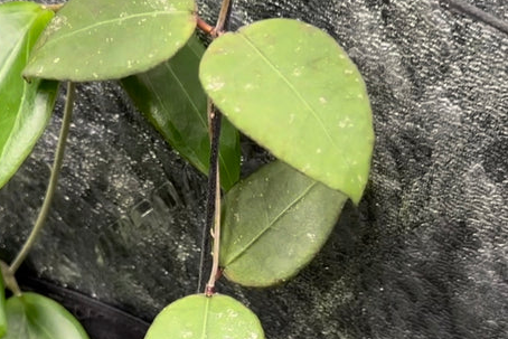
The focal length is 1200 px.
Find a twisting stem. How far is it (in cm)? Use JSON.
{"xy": [217, 195], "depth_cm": 48.9}
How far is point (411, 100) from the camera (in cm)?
49.0
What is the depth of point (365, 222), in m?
0.541
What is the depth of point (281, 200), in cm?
49.3
